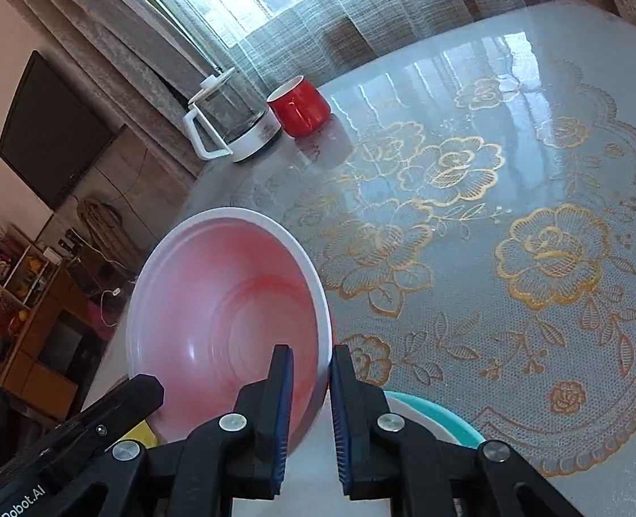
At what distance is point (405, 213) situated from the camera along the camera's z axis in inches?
12.53

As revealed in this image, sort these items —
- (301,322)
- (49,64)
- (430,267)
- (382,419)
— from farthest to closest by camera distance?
(49,64) → (430,267) → (301,322) → (382,419)

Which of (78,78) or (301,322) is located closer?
(301,322)

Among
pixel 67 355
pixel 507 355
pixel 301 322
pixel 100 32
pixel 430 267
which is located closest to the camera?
pixel 301 322

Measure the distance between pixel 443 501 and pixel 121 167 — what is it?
5.919 feet

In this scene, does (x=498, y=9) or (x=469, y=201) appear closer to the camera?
(x=469, y=201)

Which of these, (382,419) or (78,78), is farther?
(78,78)

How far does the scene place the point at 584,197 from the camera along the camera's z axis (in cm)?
21.0

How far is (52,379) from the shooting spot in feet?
6.532

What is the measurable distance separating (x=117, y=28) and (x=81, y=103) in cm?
55.7

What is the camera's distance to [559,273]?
193 millimetres

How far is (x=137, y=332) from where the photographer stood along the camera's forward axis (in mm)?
163

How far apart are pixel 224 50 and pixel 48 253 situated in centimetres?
240.2

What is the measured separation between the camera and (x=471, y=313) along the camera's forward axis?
8.57 inches

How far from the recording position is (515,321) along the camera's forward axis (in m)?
0.195

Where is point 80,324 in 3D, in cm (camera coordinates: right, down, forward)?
(-204.2, 56.1, 244.8)

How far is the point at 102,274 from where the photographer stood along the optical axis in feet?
6.533

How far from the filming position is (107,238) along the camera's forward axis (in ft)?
5.888

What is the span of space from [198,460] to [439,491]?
5.1 centimetres

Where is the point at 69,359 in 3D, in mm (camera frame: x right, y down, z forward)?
(-2222, 907, 2447)

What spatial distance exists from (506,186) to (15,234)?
3.373 metres

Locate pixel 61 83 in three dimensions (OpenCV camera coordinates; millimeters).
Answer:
(-1112, -771, 1069)

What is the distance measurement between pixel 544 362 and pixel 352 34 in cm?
101.7
